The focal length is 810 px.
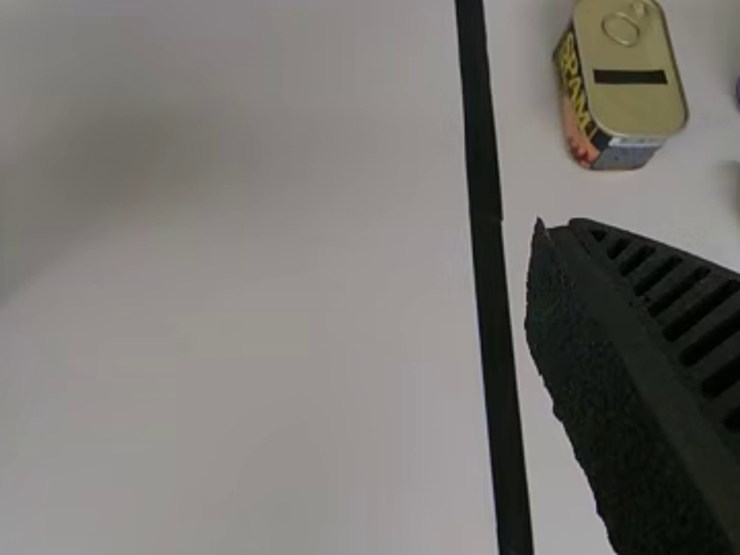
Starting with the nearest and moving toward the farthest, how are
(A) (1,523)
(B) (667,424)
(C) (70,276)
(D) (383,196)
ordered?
(B) (667,424) → (A) (1,523) → (C) (70,276) → (D) (383,196)

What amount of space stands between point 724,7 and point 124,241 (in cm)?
42.3

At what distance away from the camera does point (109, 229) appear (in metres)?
0.456

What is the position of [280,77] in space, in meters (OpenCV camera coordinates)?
(-0.057, -0.126, 0.498)

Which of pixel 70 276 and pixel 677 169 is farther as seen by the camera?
pixel 677 169

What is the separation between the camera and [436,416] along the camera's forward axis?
1.440ft

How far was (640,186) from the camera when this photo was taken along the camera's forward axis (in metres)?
0.494

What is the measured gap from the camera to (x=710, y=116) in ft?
1.690

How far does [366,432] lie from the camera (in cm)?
43.3

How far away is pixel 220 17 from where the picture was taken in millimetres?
509

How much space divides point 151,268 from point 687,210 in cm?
31.6

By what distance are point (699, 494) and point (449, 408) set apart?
37.3 cm

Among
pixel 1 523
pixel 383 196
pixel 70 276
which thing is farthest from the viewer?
pixel 383 196

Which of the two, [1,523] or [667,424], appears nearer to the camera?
[667,424]

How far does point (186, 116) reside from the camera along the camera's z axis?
48.4 cm

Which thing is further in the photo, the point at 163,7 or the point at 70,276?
the point at 163,7

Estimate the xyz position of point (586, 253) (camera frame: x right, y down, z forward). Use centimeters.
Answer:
(2.7, -0.3, 10.5)

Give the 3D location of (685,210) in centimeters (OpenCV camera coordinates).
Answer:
(18.6, -4.1, 49.1)

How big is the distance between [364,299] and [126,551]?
17.8 centimetres

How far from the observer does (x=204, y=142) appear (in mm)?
479

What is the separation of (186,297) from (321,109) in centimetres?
14.3

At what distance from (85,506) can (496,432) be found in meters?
0.214

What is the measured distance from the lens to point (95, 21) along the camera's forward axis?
19.69 inches
